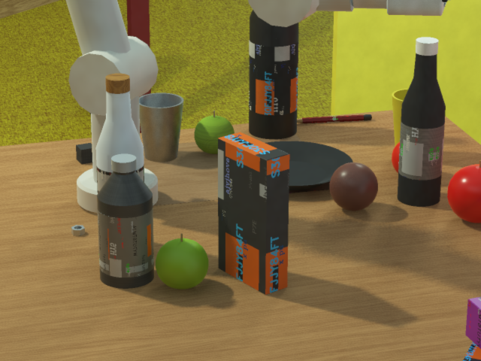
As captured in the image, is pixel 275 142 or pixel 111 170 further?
pixel 275 142

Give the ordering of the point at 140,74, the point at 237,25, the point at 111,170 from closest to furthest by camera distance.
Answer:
the point at 111,170 → the point at 140,74 → the point at 237,25

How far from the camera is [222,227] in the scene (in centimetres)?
177.6

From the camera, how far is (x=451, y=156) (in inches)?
85.51

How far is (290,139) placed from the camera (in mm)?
2235

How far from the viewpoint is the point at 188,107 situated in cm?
511.9

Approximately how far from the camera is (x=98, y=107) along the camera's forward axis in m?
1.91

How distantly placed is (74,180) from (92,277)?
322mm

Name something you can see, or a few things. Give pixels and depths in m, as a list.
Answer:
- bottle (422, 131): 1.948 m

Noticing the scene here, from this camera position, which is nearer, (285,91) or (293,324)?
(293,324)

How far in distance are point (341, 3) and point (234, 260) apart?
1.129 ft

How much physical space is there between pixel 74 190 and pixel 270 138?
0.35 metres

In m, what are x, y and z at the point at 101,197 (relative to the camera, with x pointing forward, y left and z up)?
(1.725, 0.168, -0.020)

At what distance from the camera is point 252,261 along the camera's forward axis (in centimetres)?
174.0

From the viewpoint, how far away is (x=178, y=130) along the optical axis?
213.7cm

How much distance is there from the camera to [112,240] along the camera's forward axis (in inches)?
68.09

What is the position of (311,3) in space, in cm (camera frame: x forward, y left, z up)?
(165.8, -8.2, 20.5)

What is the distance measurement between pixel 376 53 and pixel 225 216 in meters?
2.07
